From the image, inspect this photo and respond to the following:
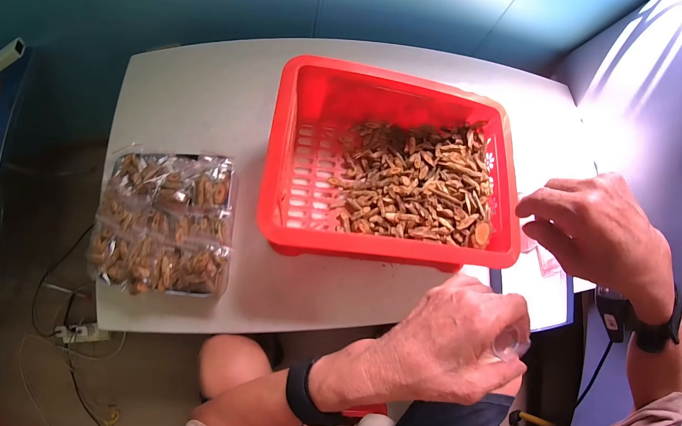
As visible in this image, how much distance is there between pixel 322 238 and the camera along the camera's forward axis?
316 millimetres

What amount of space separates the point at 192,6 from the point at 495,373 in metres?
0.722

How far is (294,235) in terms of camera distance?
1.020 feet

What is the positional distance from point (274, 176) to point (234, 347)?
9.02 inches

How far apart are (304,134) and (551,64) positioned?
0.669 meters

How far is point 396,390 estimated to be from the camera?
19.7cm

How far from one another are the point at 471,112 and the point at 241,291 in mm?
396

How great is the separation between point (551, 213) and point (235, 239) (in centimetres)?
37.3

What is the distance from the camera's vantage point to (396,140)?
463 millimetres

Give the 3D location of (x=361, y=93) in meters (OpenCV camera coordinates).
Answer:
(0.027, -0.154, 0.404)

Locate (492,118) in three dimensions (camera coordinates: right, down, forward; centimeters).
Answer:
(20.7, -13.2, 40.2)

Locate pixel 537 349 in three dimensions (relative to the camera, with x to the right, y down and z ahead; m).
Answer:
(0.578, 0.380, 0.770)

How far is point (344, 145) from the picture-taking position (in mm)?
460

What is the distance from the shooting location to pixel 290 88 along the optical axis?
1.128ft

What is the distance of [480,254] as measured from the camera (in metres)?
0.340

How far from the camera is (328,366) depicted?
0.754ft

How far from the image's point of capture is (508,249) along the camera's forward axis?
0.351 metres
